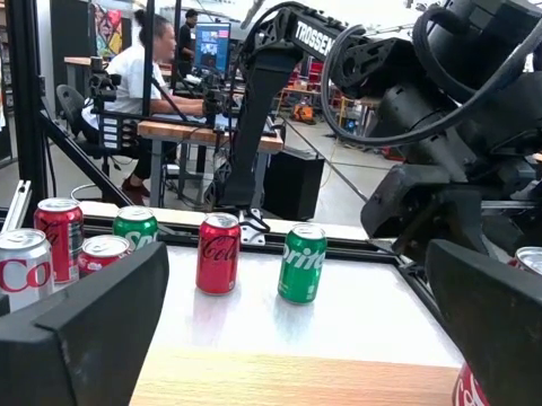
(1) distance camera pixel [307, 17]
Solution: I'd estimate 0.491 meters.
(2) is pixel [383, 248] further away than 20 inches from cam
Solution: yes
